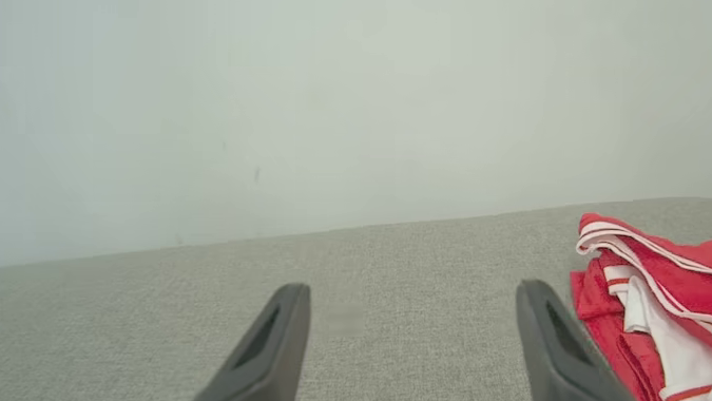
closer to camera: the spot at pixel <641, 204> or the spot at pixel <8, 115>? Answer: spot at pixel <641, 204>
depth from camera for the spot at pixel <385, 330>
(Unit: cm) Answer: 30.6
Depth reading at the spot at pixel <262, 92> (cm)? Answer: 61.9
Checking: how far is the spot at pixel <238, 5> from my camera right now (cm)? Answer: 59.1
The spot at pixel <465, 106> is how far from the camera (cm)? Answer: 59.5
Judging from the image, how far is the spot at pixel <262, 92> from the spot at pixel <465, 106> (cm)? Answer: 22.9
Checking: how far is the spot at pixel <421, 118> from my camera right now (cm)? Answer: 60.6
